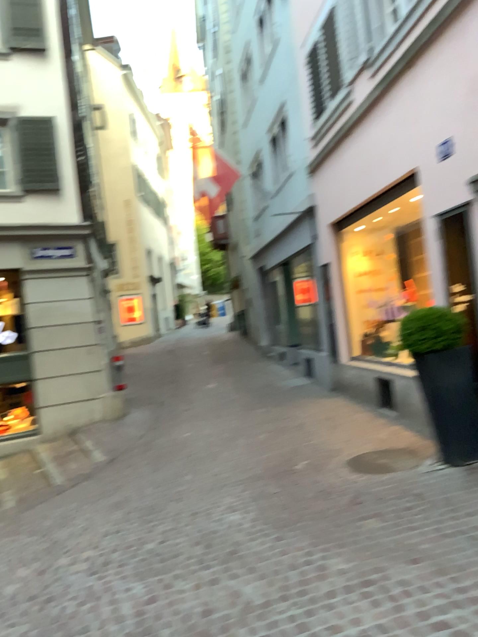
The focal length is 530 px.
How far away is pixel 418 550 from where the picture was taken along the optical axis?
10.3 feet

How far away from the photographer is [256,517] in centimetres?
408

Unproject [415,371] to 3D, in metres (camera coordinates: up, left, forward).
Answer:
(-0.52, -1.55, 4.66)

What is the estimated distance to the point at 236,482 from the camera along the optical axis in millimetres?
4953

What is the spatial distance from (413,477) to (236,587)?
6.38ft

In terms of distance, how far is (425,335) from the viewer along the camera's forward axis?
4.52 metres

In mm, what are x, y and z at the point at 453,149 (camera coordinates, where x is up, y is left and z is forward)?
(1288, -1708, 4238)

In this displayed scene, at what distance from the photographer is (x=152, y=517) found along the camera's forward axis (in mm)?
4547

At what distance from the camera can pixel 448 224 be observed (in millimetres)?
4539

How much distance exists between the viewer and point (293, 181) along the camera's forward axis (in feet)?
13.7

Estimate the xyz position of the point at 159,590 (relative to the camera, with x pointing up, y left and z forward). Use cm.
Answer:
(-171, 48, 329)

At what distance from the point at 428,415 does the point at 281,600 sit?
2.34 meters

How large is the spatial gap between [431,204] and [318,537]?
112 inches

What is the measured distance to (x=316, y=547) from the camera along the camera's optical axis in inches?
134

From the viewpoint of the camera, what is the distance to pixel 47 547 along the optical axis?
174 inches
